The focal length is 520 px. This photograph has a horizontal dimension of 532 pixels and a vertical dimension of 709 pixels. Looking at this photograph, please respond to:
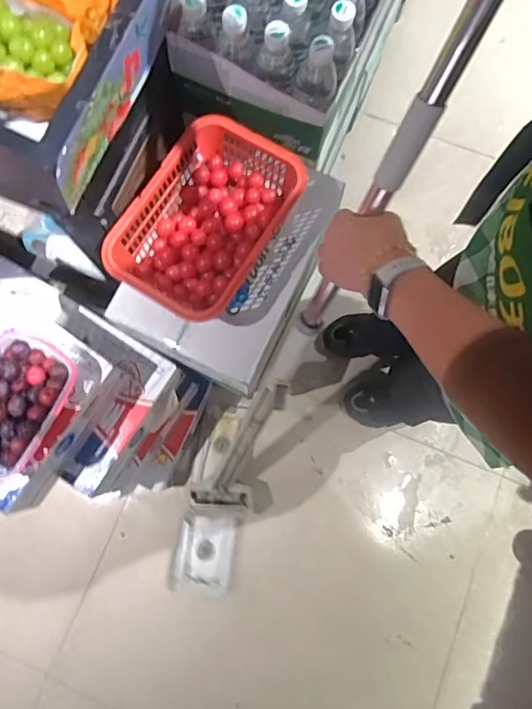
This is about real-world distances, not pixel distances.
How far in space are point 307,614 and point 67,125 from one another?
1124 mm

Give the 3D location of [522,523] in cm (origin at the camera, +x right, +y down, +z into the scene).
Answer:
(57.9, 38.0, 123.2)

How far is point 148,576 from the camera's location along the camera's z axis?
1209 mm

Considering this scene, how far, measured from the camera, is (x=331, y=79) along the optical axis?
0.77 metres

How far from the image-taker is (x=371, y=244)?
49.7 cm

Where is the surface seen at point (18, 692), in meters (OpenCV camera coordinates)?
(-0.535, 0.717, 1.127)

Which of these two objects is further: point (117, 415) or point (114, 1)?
point (117, 415)

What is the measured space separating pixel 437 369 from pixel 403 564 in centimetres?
96.1

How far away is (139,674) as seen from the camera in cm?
114.9

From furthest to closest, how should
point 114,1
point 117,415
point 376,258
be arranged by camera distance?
point 117,415 → point 114,1 → point 376,258

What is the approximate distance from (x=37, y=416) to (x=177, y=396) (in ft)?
1.06

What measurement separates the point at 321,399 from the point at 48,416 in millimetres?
710

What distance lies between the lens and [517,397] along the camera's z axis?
36.8 cm

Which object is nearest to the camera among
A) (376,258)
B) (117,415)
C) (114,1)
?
(376,258)

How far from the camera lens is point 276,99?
0.77 meters

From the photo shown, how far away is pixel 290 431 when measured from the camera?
1.28 m

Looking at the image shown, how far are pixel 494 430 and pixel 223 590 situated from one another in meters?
0.96

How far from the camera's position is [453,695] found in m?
1.18

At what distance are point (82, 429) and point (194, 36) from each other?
0.65 metres

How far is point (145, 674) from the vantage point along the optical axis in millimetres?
1152

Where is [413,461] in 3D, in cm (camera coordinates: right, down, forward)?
(34.3, 24.8, 126.1)
